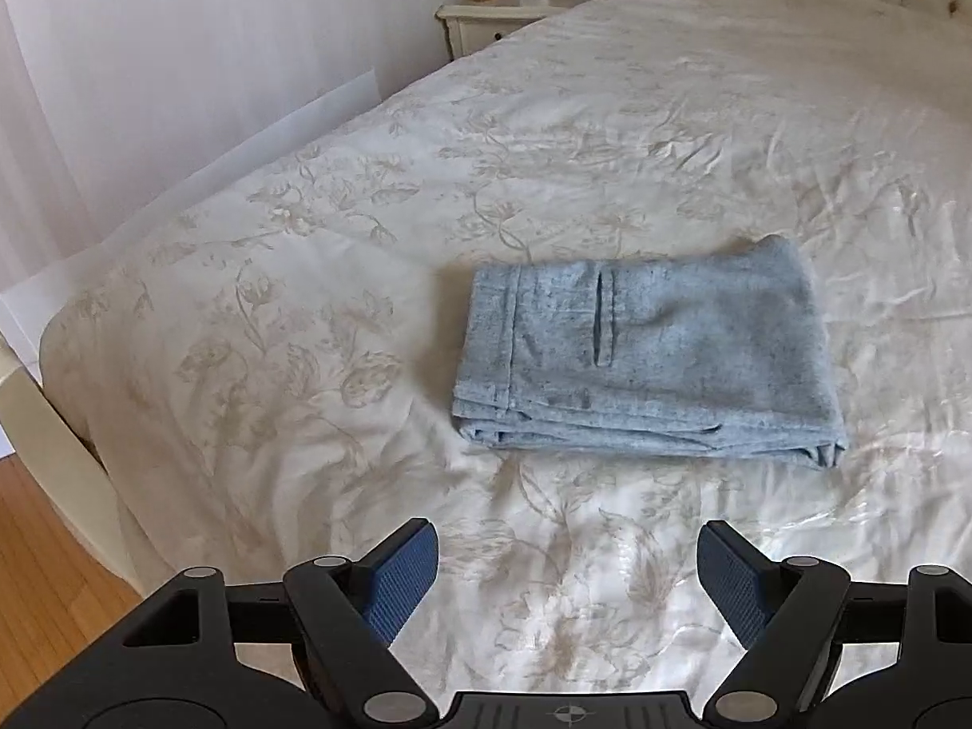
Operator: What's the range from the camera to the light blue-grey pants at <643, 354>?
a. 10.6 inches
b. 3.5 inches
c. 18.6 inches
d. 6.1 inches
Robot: c
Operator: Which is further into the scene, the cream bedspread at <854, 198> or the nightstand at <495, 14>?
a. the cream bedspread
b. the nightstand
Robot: b
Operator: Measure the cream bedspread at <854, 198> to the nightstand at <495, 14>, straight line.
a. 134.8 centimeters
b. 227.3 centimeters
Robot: a
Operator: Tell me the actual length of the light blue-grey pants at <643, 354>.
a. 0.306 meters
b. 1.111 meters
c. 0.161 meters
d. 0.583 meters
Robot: a
